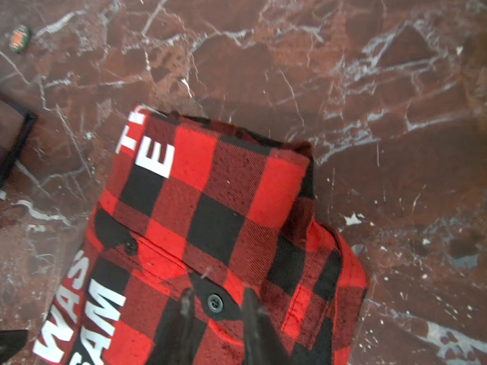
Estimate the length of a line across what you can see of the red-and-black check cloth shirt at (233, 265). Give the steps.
True span ≈ 24.4 cm
Endpoints: (86, 230), (362, 296)
Span in the image = √((362 - 86)² + (296 - 230)²) = 284 px
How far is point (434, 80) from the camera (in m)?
0.189
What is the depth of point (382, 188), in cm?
18.6
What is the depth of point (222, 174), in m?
0.156
